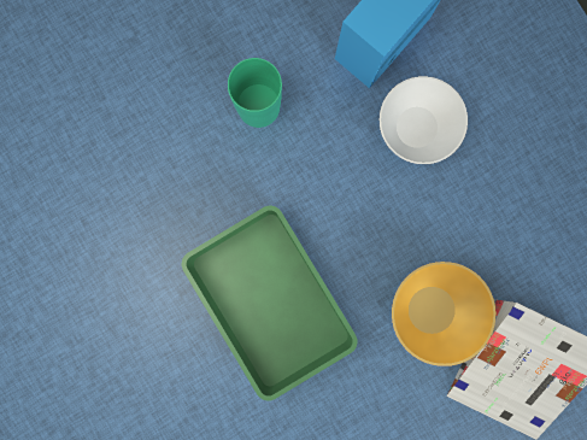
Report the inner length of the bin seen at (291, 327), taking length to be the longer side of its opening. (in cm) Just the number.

16

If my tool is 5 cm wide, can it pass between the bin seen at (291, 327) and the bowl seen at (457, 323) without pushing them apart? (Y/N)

N

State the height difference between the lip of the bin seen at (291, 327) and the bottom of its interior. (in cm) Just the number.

3

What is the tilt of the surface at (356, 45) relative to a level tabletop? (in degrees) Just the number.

90

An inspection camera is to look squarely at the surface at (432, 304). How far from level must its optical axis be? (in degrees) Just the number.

90

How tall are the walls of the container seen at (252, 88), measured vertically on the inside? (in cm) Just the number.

5

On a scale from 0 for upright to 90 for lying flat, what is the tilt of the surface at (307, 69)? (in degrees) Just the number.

90

